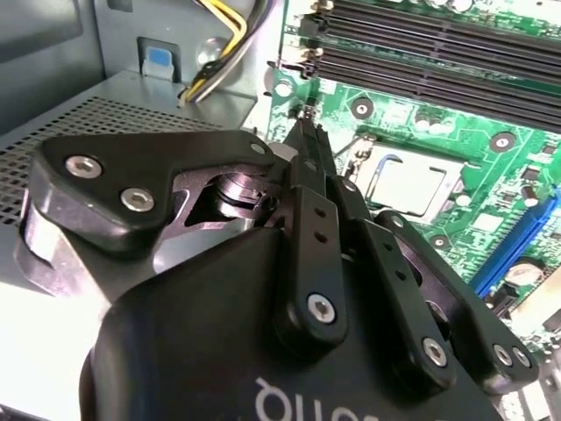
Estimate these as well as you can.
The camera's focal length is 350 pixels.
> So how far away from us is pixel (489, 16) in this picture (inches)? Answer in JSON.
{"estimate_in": 6}
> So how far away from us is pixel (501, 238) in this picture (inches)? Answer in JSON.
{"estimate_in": 9}
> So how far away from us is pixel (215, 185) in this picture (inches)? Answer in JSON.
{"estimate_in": 5}
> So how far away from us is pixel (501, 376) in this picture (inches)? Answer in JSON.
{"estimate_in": 3}
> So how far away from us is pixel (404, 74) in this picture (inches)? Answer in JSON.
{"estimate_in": 7}
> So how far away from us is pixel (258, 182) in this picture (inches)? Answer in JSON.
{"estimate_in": 5}
